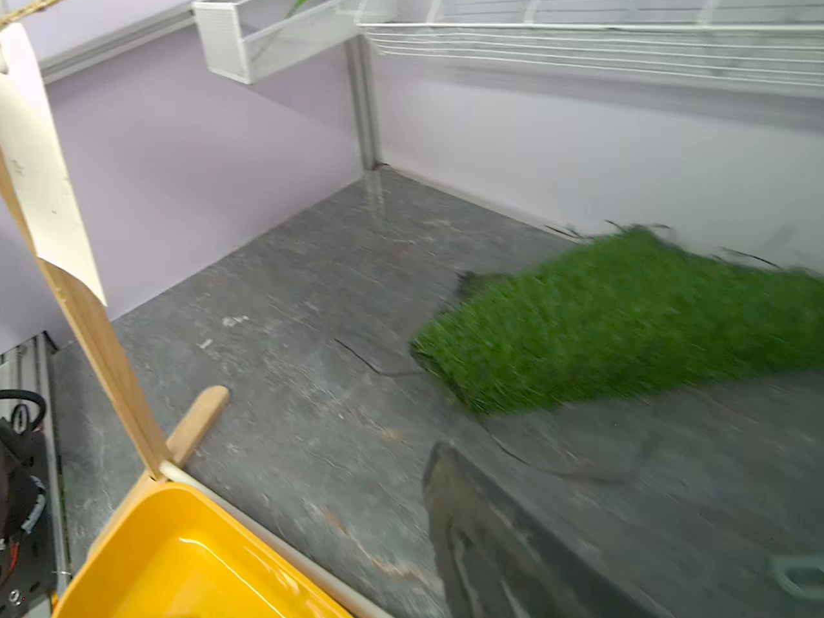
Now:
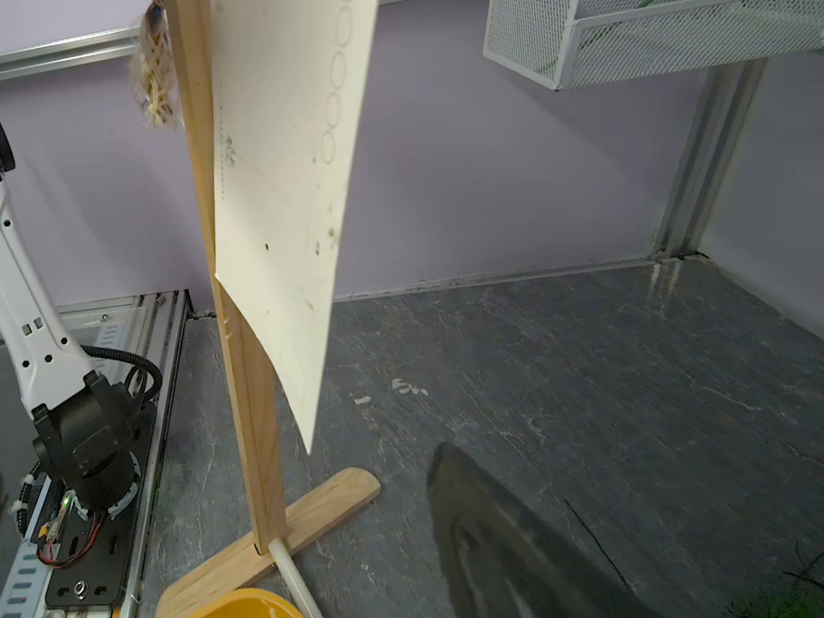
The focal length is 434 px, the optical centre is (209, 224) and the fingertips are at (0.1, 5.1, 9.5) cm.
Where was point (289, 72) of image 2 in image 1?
[28, 114]
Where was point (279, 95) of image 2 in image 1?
[28, 127]
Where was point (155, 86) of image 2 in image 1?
out of view
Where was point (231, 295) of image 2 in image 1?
[51, 260]
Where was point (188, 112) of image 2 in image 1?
out of view
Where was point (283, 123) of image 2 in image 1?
[36, 140]
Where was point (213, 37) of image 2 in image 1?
out of view
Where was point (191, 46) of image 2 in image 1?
out of view
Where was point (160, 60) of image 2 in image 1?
out of view
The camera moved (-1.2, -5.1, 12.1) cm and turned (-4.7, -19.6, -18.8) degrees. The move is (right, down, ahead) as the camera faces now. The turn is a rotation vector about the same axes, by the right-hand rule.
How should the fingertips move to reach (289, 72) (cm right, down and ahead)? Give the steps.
Same point in image 1: (28, 114)
Lens distortion: small, but non-square pixels can throw off triangulation
Estimated depth ≈ 11.7 cm
Right of the camera ≈ 2.1 cm
Down from the camera ≈ -3.8 cm
From the fingertips = (right, down, depth) - fingertips = (2.1, -3.8, 11.7) - (0.1, 5.1, 9.5) = (2.0, -8.9, 2.2) cm
Between the fingers? no
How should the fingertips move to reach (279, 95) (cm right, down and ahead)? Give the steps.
Same point in image 1: (28, 127)
Lens distortion: small, but non-square pixels can throw off triangulation
Estimated depth ≈ 12.5 cm
Right of the camera ≈ 2.0 cm
Down from the camera ≈ -3.4 cm
From the fingertips = (right, down, depth) - fingertips = (2.0, -3.4, 12.5) - (0.1, 5.1, 9.5) = (1.9, -8.5, 3.0) cm
Between the fingers? no
